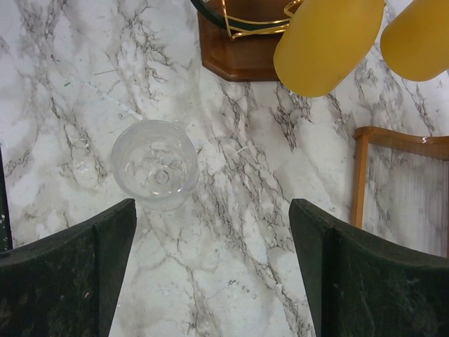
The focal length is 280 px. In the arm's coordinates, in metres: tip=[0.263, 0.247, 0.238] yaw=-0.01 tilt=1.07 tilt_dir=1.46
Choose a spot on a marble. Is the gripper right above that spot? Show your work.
Marble: at (89, 68)
Spot straight below the gripper: (187, 213)
Error right in the picture ~ -0.136 m
Error up in the picture ~ 0.195 m
Picture right, in the arm's axes = (cos(yaw), sin(yaw)) = (cos(-0.01), sin(-0.01)) = (1.000, -0.010)
Picture up, in the arm's axes = (-sin(yaw), cos(yaw)) = (0.010, 1.000)
Move = error right * picture right + error up * picture up = -0.136 * (1.000, -0.010) + 0.195 * (0.010, 1.000) = (-0.134, 0.196) m
Target = tip + move = (0.263, 0.247) + (-0.134, 0.196) = (0.129, 0.443) m
Length of the move = sqrt((-0.134)**2 + 0.196**2) = 0.237 m
Lined up (within 0.02 m)? 0.237 >= 0.02, so no
